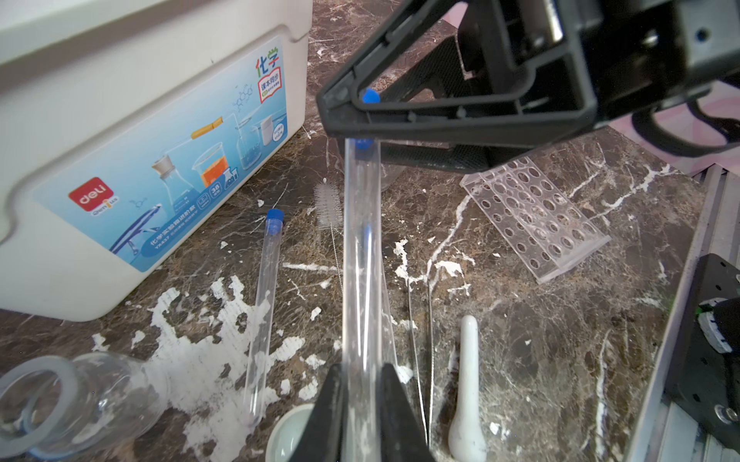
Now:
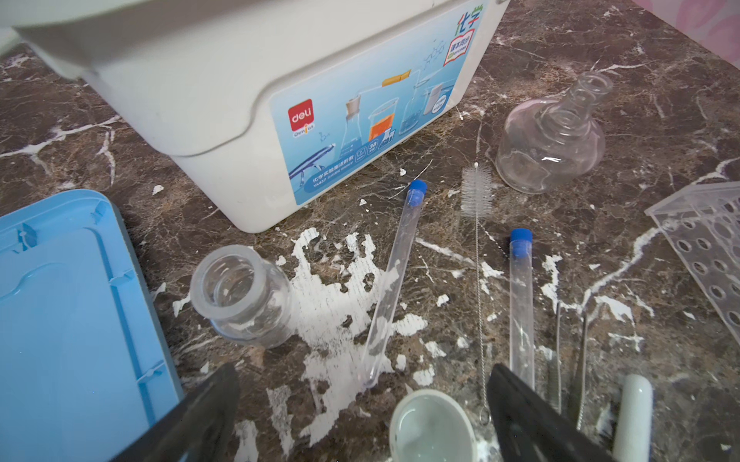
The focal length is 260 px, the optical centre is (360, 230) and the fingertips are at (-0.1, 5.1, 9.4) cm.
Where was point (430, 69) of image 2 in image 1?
[246, 109]
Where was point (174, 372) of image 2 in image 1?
out of view
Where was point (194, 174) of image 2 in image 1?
out of view
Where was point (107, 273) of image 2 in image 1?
out of view
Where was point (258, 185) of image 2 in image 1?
[70, 274]
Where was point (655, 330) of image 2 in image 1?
[477, 275]
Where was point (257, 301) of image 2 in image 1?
[69, 411]
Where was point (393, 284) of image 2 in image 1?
[266, 316]
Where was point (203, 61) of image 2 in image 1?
out of view
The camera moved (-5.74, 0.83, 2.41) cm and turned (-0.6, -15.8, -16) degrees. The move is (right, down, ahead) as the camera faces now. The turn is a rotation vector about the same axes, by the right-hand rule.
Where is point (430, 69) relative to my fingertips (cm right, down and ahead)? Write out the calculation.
In image 1: (246, 109)
Lens distortion: small
Without the rotation = (246, 109) rotated by (0.6, 15.8, 16) degrees = (358, 97)
Parallax in x = 358 - 430 = -72 px
Pixels from centre = 358 - 360 = -2 px
Depth = (focal length * move right - pixels from centre * move ahead) / parallax = (260 * (-5.74) - (-2) * 2.41) / (-72) = (-1492.4 - (-4.82)) / (-72) = -1487.58 / (-72) = 20.7 cm
Right of the camera: about 5.6 cm
Down from the camera: about -12.0 cm
Offset = (right, down, depth) - fingertips = (5.6, -12.0, 20.7) - (-0.1, 5.1, 9.4) = (5.7, -17.1, 11.3) cm
Between the fingers? no
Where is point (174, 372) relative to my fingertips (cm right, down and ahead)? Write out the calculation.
In image 1: out of view, so can't triangulate
Depth by eye: about 16.5 cm
Right of the camera: about -11.8 cm
Down from the camera: about 8.5 cm
Offset = (right, down, depth) - fingertips = (-11.8, 8.5, 16.5) - (-0.1, 5.1, 9.4) = (-11.7, 3.4, 7.1) cm
Between the fingers? no
